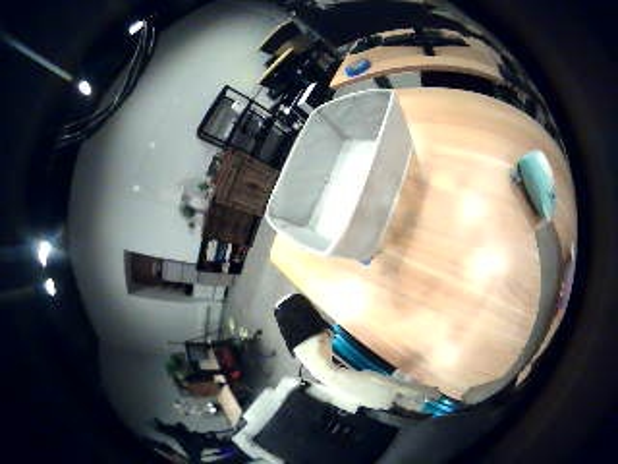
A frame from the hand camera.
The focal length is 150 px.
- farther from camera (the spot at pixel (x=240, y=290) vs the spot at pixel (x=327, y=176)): the spot at pixel (x=240, y=290)
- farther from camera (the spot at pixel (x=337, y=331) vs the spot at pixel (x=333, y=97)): the spot at pixel (x=333, y=97)
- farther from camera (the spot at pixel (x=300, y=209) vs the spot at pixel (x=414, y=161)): the spot at pixel (x=300, y=209)
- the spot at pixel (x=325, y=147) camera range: 397 mm
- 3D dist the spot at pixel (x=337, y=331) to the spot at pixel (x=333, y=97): 2869 mm
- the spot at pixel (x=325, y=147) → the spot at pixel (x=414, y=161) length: 246 mm
